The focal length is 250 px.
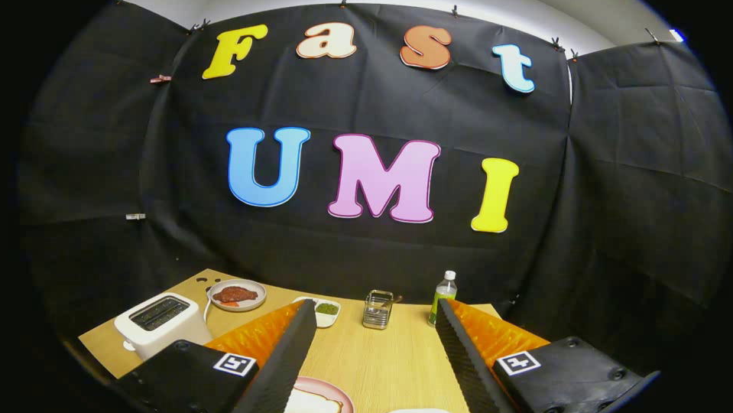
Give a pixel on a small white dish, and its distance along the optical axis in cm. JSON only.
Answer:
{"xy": [328, 312], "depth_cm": 68.5}

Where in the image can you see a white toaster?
[159,323]

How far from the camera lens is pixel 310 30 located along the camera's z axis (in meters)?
0.745

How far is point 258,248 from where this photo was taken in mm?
867

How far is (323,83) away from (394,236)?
2.160 ft

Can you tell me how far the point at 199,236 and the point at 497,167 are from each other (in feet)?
3.980

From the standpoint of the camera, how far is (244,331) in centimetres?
9.7

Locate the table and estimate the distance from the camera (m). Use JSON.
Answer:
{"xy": [381, 363], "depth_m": 0.477}

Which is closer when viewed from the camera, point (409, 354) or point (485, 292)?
point (409, 354)

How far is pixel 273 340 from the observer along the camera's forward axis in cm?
9.3

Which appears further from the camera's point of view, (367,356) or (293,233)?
(293,233)

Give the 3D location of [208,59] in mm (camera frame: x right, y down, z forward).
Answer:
(-740, -763, 772)

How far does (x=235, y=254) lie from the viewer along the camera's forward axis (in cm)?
87.7

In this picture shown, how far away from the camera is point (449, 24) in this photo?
712mm

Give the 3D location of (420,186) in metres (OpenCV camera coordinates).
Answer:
(0.176, -0.075, 0.798)

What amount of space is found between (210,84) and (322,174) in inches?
27.81

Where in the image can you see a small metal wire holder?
(379, 309)

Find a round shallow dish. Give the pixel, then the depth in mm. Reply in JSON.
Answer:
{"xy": [238, 295], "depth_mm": 703}

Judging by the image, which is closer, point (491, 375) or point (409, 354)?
point (491, 375)

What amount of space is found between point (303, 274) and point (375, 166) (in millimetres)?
508

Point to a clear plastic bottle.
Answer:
(442, 291)

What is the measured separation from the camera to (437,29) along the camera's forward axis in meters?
0.724

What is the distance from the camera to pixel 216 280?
31.79 inches
